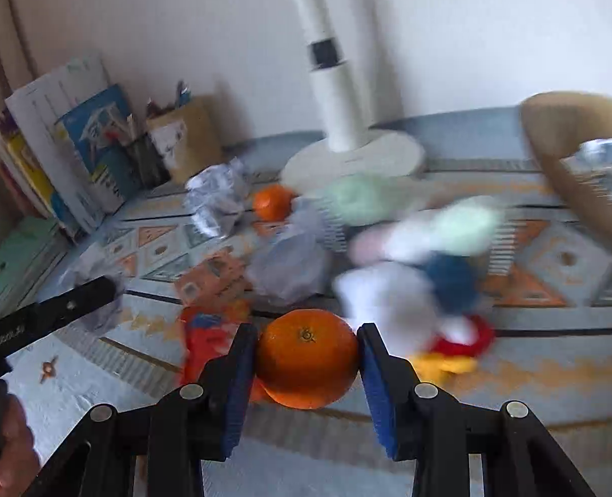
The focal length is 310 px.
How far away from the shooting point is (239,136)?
0.499 metres

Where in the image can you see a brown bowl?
(603, 198)

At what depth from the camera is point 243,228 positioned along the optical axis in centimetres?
31.3

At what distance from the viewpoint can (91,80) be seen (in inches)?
16.73

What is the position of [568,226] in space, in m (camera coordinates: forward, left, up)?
(0.188, -0.217, 0.018)

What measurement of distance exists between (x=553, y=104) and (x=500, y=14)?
140 mm

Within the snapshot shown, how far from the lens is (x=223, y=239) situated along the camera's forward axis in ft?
1.016

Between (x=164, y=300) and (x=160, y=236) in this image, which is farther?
(x=160, y=236)

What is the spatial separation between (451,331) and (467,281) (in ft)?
0.089

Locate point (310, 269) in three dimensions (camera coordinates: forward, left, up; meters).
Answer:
(0.200, -0.003, -0.013)

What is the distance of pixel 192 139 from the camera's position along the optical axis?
0.435 meters

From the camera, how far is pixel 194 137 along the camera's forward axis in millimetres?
436

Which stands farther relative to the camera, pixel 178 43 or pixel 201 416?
pixel 178 43

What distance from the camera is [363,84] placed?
37.0cm

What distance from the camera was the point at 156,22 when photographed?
1.217 feet

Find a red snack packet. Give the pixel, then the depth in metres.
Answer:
(205, 339), 0.192 metres

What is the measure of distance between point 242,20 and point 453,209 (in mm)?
410

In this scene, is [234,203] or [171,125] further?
[171,125]

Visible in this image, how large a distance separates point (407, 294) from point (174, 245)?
0.898ft
